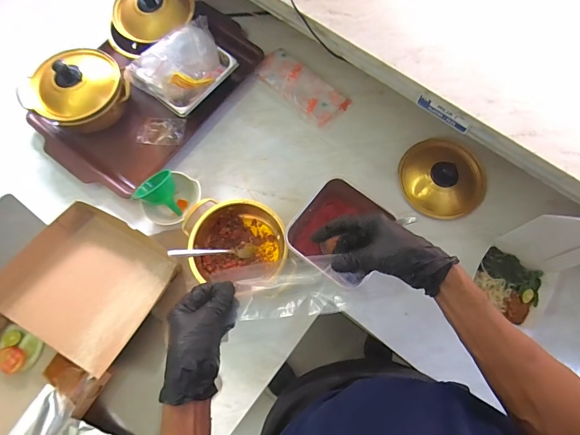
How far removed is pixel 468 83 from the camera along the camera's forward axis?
1.761 ft

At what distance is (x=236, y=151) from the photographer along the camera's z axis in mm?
765

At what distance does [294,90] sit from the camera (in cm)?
78.3

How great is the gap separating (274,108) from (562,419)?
69.4 centimetres

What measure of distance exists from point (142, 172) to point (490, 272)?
717 mm

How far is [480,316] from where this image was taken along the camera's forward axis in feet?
1.17

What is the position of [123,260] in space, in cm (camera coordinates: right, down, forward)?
(-31.4, 8.2, 68.8)

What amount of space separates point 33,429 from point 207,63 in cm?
74.8

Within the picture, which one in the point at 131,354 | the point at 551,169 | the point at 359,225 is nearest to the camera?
the point at 359,225

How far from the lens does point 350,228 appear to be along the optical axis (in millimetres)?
443

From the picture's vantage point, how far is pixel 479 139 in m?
0.57

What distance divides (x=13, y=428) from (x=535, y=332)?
0.93 metres

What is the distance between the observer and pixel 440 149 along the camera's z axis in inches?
28.63

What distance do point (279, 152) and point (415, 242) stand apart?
0.43m

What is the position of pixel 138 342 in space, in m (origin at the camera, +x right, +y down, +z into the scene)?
(-0.281, 0.232, 0.673)

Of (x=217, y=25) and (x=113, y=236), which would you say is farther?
(x=217, y=25)

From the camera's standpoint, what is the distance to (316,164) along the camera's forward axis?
29.26 inches

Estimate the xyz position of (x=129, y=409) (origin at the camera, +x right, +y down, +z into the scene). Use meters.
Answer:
(-0.289, 0.348, 0.659)

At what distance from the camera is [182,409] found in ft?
1.23

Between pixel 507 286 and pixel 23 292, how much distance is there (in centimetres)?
87.1

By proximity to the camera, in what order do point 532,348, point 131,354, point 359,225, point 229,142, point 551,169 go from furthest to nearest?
point 229,142 → point 131,354 → point 551,169 → point 359,225 → point 532,348

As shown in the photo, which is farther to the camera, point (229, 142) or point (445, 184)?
point (229, 142)

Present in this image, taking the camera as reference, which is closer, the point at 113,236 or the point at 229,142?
the point at 113,236
